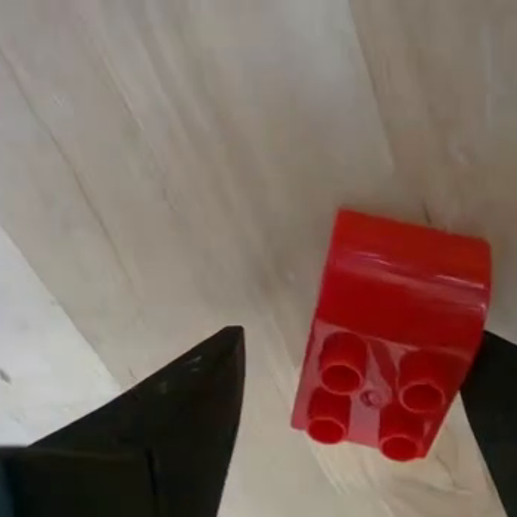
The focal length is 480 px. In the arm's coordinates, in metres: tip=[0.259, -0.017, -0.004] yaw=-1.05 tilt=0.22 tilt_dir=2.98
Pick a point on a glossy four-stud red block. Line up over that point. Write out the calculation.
Glossy four-stud red block: at (396, 342)
Where the gripper would land: (357, 352)
Gap right in the picture ≈ 0.008 m
Gap up in the picture ≈ 0.015 m
Picture right, in the arm's axes = (cos(yaw), sin(yaw)) = (cos(-1.05), sin(-1.05)) = (0.498, -0.867)
Picture up, in the arm's axes = (-sin(yaw), cos(yaw)) = (0.867, 0.498)
Move = gap right · picture right + gap up · picture up = 0.008 · (0.498, -0.867) + 0.015 · (0.867, 0.498) = (0.017, 0.001) m
New position = tip + move = (0.259, -0.017) + (0.017, 0.001) = (0.276, -0.016) m
Length of the move = √(0.017² + 0.001²) = 0.017 m
Lined up to begin with (within 0.02 m)? 0.017 < 0.02, so yes
